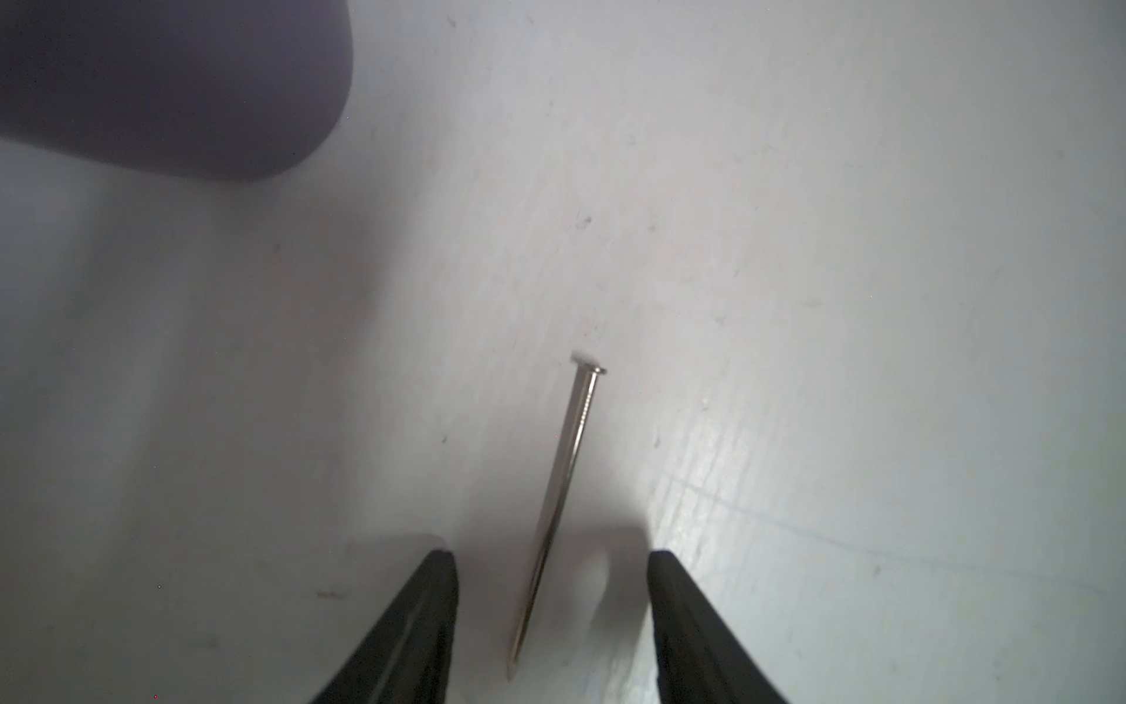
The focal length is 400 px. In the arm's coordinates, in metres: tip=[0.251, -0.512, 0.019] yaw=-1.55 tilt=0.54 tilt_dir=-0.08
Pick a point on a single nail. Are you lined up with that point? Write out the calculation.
Single nail: pixel (563, 475)
Going straight down, the gripper lands at: (557, 561)
Error right in the image ≈ 0.001 m
Error up in the image ≈ 0.020 m
Image right, in the arm's axes = (cos(yaw), sin(yaw)) = (cos(-1.55), sin(-1.55)) = (0.021, -1.000)
Image up, in the arm's axes = (-sin(yaw), cos(yaw)) = (1.000, 0.021)
Move = error right × image right + error up × image up = 0.001 × (0.021, -1.000) + 0.020 × (1.000, 0.021) = (0.020, -0.001) m
New position = tip + move = (0.251, -0.512) + (0.020, -0.001) = (0.271, -0.513) m
Distance to move = √(0.020² + (-0.001)²) = 0.02002 m
Lined up (within 0.02 m)? 0.02002 ≥ 0.02, so no
